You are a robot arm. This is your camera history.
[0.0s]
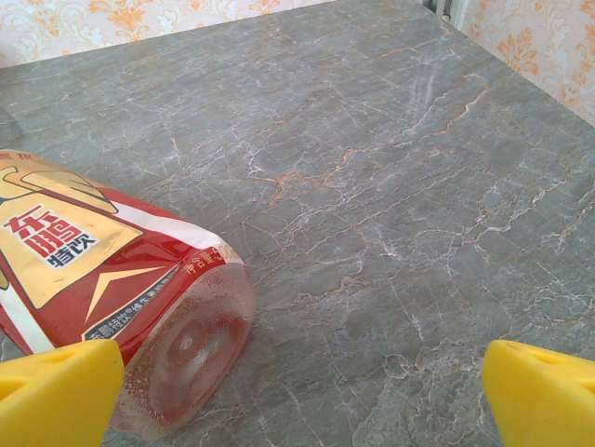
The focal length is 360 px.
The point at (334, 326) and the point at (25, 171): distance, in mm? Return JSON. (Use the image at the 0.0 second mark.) {"result_mm": 151}
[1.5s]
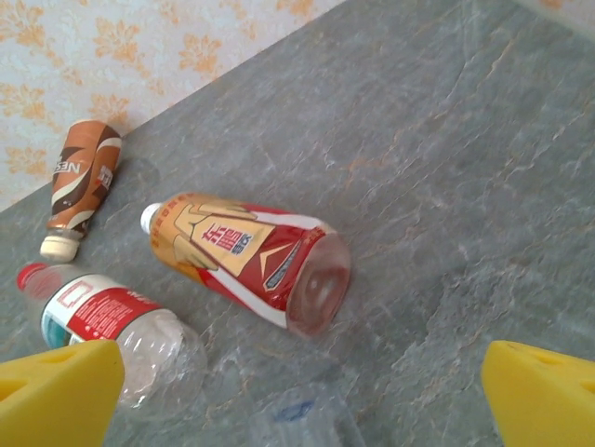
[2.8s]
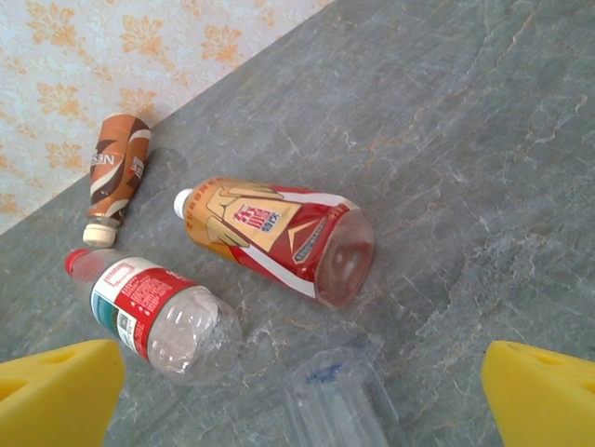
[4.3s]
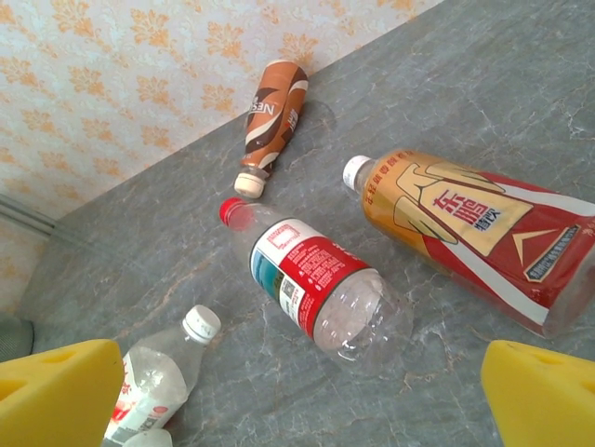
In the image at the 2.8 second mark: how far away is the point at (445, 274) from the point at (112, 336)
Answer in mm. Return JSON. {"result_mm": 309}
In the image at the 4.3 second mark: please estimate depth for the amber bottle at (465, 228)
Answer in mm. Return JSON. {"result_mm": 203}
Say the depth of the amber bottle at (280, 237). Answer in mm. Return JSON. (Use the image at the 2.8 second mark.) {"result_mm": 231}
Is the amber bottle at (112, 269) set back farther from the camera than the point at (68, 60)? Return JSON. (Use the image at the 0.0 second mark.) {"result": false}
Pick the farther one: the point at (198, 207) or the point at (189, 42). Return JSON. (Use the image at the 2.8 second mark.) {"result": "point at (189, 42)"}
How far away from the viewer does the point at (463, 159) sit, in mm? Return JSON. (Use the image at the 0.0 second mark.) {"result_mm": 227}
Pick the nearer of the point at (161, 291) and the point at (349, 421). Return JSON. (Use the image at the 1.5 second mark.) {"result": "point at (349, 421)"}
